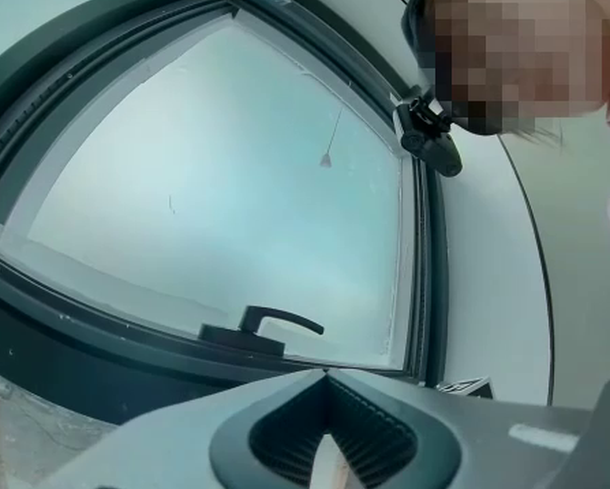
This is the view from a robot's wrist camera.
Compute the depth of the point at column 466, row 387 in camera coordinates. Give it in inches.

Estimated at 6 in.

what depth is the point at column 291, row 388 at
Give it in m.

That's 0.08 m.

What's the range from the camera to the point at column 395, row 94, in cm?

Somewhere near 107 cm.

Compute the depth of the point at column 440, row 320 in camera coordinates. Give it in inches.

The point at column 440, row 320 sits about 17 in away.

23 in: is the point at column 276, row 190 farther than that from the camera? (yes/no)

No.

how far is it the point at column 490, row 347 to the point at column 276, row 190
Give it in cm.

Roughly 59 cm.

